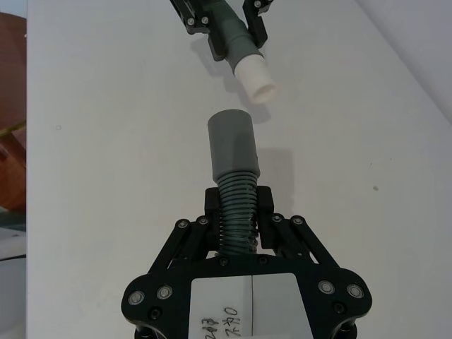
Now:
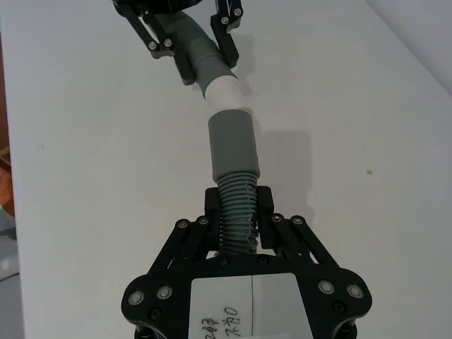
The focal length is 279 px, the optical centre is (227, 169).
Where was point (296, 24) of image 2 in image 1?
[319, 43]
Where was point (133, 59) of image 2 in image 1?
[160, 56]
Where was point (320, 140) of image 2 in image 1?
[336, 153]
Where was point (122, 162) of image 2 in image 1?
[142, 153]
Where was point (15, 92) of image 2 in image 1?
[41, 73]
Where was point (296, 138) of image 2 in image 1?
[313, 149]
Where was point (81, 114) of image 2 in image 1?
[105, 102]
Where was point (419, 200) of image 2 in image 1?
[427, 221]
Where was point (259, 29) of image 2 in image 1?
[284, 43]
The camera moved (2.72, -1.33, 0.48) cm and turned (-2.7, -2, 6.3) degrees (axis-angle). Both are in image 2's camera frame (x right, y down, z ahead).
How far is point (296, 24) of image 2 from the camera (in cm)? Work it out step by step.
In image 1: (319, 43)
Lens distortion: small
With the camera's turn undone = (319, 43) rotated by (2.7, 2, -6.3) degrees = (317, 15)
Parallax in x = 317 − 296 = 21 px
Pixels from centre = 317 − 227 = 90 px
Depth = (focal length × move right − pixels from centre × move ahead) / parallax = (279 × 2.72 − 90 × 0.48) / 21 = (758.88 − 43.2) / 21 = 715.68 / 21 = 34.1 cm
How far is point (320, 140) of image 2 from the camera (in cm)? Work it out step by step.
In image 1: (336, 153)
Lens distortion: small
With the camera's turn undone = (336, 153) rotated by (2.7, 2, -6.3) degrees = (345, 127)
Parallax in x = 345 − 320 = 25 px
Pixels from centre = 345 − 227 = 118 px
Depth = (focal length × move right − pixels from centre × move ahead) / parallax = (279 × 2.72 − 118 × 0.48) / 25 = (758.88 − 56.64) / 25 = 702.24 / 25 = 28.1 cm
